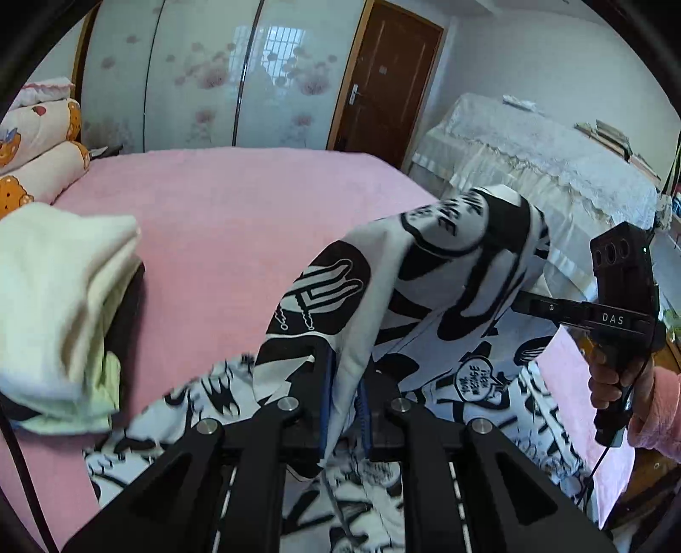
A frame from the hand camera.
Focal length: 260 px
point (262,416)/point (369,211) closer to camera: point (262,416)
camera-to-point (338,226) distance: 61.7 cm
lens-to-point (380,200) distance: 81.3 cm
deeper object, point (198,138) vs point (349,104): point (349,104)
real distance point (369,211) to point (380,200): 11.7 cm
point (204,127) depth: 138.1 cm
